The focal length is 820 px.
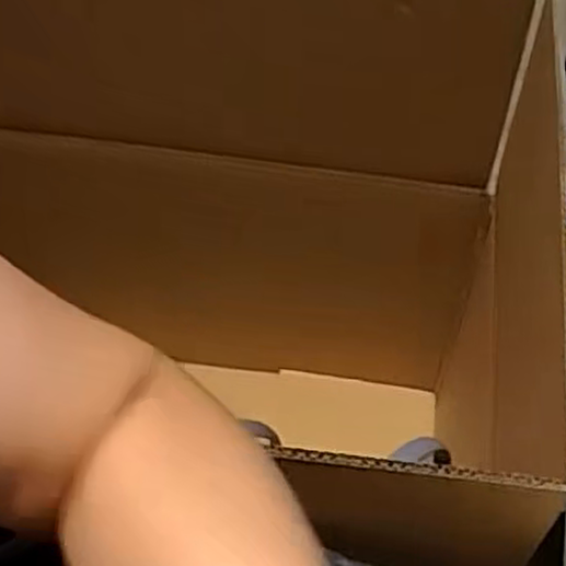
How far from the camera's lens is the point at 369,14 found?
81.4cm

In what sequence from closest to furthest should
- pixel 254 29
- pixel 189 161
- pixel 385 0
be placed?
1. pixel 385 0
2. pixel 254 29
3. pixel 189 161

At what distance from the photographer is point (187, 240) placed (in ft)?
3.840

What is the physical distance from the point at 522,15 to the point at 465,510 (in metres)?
0.501

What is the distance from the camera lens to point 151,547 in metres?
0.275

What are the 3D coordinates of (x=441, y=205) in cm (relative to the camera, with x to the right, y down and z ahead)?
(19.1, -9.2, 98.2)

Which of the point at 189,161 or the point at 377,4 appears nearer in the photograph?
the point at 377,4

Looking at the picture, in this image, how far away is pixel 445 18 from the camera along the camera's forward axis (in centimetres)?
79.0

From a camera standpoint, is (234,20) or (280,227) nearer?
(234,20)

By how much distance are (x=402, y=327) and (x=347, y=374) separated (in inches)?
5.22

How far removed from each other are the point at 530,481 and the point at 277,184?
0.667m

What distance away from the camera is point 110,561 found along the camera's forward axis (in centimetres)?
28.7

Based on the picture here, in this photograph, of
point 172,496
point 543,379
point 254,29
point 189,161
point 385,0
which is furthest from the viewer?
point 543,379

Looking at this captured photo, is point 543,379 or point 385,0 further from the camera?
point 543,379

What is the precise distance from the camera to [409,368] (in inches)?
47.97

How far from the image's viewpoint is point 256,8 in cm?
88.9

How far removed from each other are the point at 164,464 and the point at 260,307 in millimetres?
936

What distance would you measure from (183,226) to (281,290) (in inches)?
6.52

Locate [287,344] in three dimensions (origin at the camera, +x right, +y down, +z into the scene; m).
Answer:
(0.008, 0.095, 1.257)

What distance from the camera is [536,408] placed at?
46.37 inches

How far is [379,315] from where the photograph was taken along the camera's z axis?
46.28 inches

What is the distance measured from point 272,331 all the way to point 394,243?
0.904ft

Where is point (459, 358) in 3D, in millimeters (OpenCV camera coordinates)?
(259, 111, 1179)
